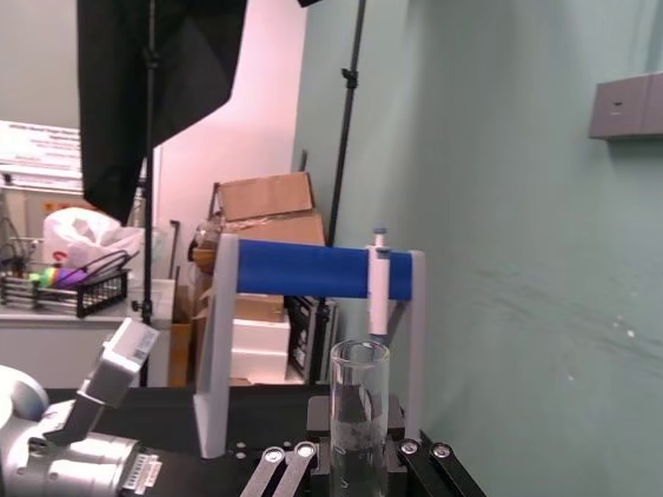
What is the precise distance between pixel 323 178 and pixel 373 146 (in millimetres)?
594

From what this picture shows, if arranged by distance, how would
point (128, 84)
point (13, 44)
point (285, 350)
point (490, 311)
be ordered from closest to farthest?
point (490, 311), point (128, 84), point (285, 350), point (13, 44)

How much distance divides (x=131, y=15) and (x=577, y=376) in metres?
1.177

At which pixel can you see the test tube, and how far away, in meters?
[359, 403], 0.143 meters

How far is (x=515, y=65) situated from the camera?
97.9 centimetres

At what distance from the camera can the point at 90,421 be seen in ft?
1.024

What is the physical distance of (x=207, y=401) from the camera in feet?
2.050

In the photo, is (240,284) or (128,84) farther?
(128,84)

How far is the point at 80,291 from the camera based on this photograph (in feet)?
3.738

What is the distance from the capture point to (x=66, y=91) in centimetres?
247.6

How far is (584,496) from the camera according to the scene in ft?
2.497

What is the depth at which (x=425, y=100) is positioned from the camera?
4.334 feet

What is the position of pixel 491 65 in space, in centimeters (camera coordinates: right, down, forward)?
(36.4, -41.7, 105.1)

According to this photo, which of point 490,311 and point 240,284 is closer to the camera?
point 240,284

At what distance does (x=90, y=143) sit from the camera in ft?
3.445

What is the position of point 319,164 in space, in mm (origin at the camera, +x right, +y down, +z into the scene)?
(-58, -410, 2258)

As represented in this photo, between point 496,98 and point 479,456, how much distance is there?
0.791 meters

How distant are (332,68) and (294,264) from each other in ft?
5.850
